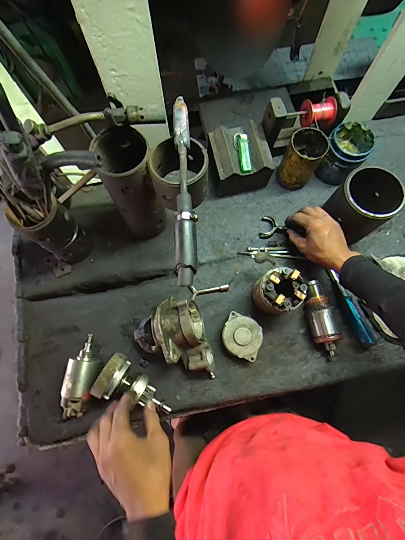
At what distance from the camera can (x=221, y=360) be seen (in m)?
0.556

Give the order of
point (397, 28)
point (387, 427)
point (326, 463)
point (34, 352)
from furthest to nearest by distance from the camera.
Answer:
point (387, 427) → point (397, 28) → point (34, 352) → point (326, 463)

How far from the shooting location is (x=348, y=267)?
0.474 metres

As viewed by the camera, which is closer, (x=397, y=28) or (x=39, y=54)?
(x=397, y=28)

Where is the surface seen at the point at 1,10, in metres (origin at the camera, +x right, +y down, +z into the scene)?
(-0.897, -1.160, 1.217)

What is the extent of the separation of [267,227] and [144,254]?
0.283m

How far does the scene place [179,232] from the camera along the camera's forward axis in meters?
0.359

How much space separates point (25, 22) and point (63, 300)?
155.2 centimetres

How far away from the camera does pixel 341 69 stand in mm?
1328

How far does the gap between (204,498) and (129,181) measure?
51.5 cm

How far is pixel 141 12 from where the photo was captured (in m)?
0.482

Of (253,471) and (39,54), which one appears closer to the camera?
(253,471)

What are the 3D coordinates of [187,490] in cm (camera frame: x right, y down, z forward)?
(-2.8, 39.3, 48.7)

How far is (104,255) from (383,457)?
1.948 ft

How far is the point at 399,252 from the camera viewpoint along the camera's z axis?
24.03 inches

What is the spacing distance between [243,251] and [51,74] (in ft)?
5.720

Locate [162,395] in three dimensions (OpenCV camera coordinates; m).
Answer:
(-0.078, 0.246, 0.536)

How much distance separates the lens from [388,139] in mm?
701

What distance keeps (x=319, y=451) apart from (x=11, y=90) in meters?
0.680

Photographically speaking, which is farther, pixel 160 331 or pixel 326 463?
pixel 160 331

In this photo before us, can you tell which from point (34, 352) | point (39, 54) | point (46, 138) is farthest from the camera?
point (39, 54)

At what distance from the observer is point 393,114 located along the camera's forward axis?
705mm

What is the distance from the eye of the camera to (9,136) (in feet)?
0.993
